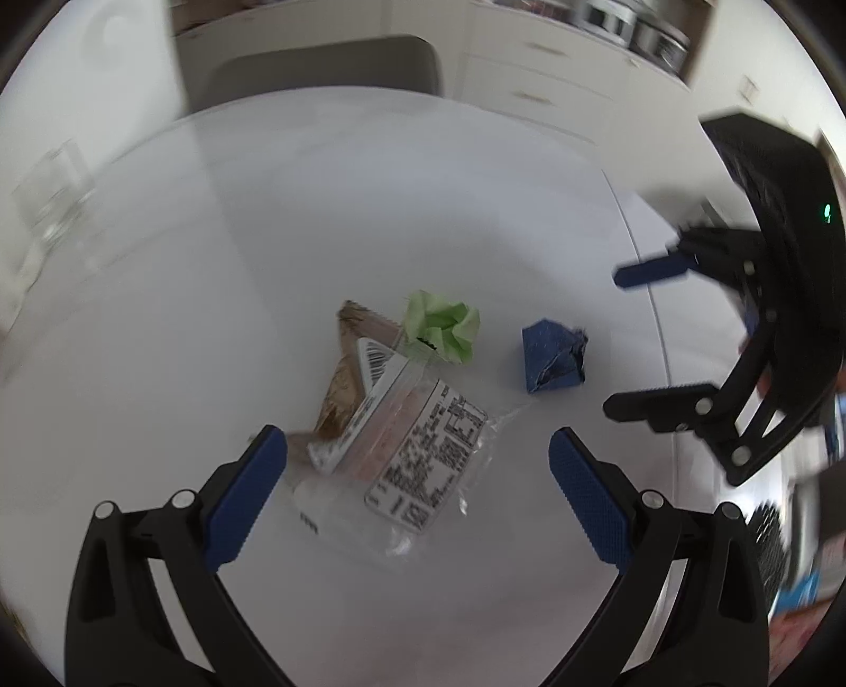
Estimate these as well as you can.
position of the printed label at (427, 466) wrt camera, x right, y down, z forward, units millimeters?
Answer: (4, 45, 116)
